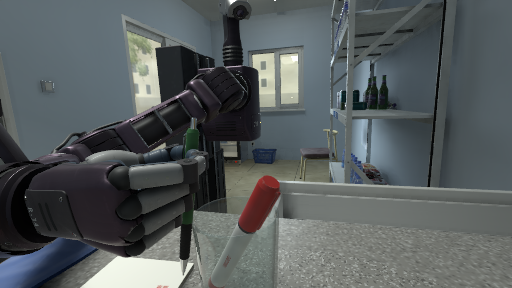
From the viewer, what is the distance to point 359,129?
3.349 metres

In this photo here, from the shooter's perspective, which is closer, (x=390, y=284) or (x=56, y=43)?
(x=390, y=284)

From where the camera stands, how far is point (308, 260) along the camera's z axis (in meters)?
0.286

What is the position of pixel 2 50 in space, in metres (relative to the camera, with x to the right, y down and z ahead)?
(-1.671, -0.616, 1.546)

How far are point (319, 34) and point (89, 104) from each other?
3.614 metres

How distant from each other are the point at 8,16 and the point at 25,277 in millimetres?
2161

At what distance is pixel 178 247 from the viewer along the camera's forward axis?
323 millimetres

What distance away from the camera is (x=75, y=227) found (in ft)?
0.469

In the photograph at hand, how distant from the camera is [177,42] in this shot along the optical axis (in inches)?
137.66

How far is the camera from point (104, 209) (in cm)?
13.4

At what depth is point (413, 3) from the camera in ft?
4.878

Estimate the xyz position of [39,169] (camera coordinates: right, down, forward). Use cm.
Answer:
(-15.4, 1.8, 16.7)

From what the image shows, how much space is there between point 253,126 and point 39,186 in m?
0.592

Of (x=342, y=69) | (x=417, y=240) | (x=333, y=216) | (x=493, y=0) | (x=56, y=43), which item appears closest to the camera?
(x=417, y=240)

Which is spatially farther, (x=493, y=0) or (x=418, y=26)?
(x=418, y=26)

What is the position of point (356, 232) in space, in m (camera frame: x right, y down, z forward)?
(0.147, 0.129, 0.343)

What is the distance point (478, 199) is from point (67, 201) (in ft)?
2.644

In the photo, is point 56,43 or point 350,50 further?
point 56,43

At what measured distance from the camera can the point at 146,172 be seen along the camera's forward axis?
138 millimetres

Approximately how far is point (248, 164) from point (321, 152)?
1.700 m

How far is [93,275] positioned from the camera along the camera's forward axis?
0.901ft

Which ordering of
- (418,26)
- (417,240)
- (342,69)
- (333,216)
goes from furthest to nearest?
(342,69)
(418,26)
(333,216)
(417,240)

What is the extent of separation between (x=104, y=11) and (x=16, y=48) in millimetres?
935
